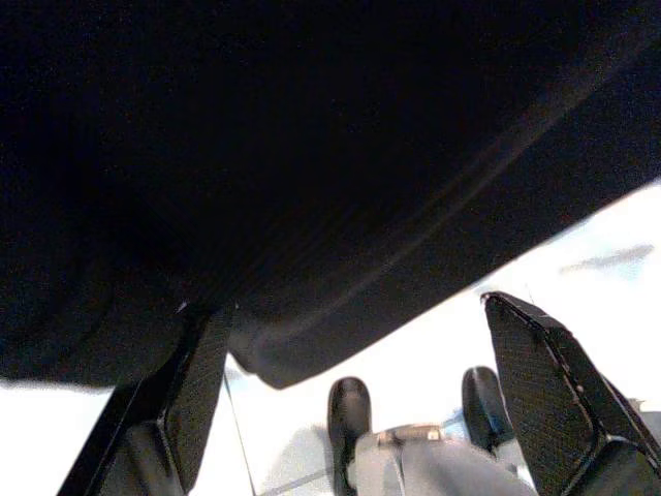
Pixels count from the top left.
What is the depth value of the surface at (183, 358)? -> 7.8 cm
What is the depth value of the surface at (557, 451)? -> 7.7 cm
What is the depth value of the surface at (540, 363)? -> 8.5 cm
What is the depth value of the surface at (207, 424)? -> 8.5 cm
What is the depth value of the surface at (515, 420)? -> 9.5 cm
